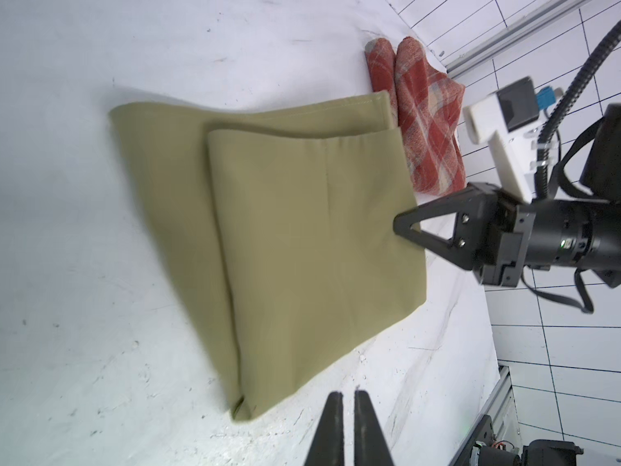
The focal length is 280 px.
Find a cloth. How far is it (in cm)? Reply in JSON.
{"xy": [272, 195], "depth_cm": 20.4}
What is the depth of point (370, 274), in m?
0.257
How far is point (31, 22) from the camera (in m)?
0.146
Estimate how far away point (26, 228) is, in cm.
13.4
